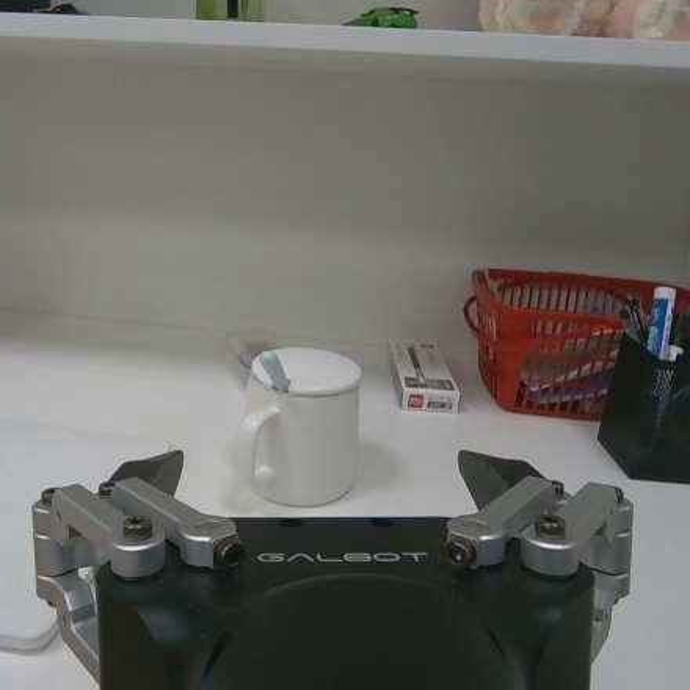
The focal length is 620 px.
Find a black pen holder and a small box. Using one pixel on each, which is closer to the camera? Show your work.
Black pen holder: at (670, 414), depth ~ 50.8 cm
Small box: at (425, 384), depth ~ 63.5 cm
Depths: 50.8 < 63.5
Closer to the camera: black pen holder
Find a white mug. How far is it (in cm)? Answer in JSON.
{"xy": [300, 427], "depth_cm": 44.2}
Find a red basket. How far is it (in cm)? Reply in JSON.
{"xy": [548, 328], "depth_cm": 58.6}
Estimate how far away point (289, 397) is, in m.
0.438
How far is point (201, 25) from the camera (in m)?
0.487
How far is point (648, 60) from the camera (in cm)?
45.8
